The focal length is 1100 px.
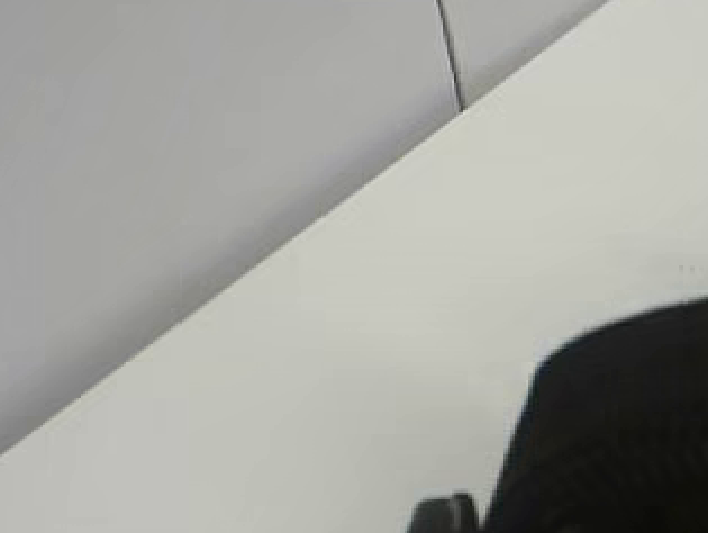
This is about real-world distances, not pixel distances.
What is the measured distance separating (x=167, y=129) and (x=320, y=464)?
0.574ft

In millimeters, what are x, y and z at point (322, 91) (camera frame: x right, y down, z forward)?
(-14, -81, 518)

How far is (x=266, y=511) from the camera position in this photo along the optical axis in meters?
0.340

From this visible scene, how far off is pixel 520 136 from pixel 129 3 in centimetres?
18.4

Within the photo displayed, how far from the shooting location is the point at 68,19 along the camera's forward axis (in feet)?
1.396

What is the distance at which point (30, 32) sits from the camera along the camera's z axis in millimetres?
418

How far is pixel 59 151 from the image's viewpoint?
43.5cm

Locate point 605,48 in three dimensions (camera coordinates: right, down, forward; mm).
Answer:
(132, -114, 572)

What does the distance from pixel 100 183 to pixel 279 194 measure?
0.092 metres

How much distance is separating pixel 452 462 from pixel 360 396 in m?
0.047

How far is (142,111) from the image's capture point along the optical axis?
1.492 feet

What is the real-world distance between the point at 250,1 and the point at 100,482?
21.7 cm

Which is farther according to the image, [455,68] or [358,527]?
[455,68]

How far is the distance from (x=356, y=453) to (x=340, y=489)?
0.016 m

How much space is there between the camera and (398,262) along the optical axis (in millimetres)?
444

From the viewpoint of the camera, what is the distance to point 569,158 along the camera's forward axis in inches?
19.20

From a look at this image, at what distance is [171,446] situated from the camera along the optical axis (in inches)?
14.68

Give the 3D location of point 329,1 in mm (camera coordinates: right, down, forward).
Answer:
(-11, -120, 508)

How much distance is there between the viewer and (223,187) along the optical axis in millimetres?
489

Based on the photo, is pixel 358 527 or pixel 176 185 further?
pixel 176 185

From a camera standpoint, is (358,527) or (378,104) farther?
(378,104)
